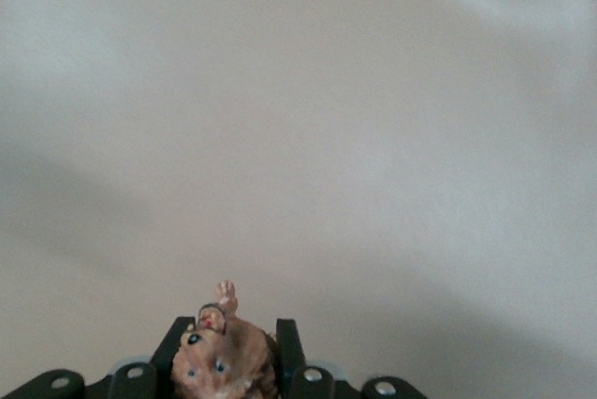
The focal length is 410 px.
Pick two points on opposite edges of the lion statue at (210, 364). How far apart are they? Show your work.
Physical span ≈ 3.2 cm
Endpoints: (171, 369), (277, 358)
Span in the image = √((277 − 171)² + (369 − 358)²) = 107 px
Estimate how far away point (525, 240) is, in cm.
46.3
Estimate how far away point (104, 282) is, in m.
0.447
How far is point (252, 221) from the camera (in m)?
0.446
